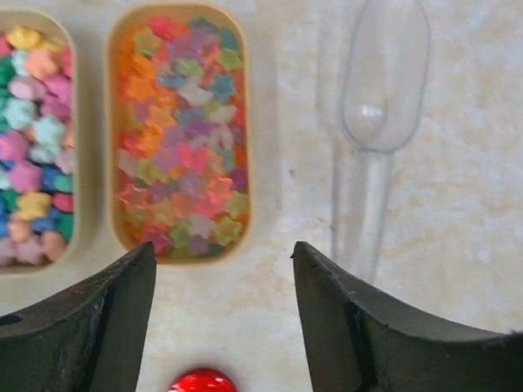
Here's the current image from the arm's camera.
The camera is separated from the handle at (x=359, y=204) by 31.5 cm.
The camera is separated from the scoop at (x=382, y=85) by 32.2 cm.
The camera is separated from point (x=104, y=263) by 28.7 cm.
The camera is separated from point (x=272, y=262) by 30.4 cm.
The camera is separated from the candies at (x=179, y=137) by 26.8 cm.
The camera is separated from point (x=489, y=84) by 33.4 cm.
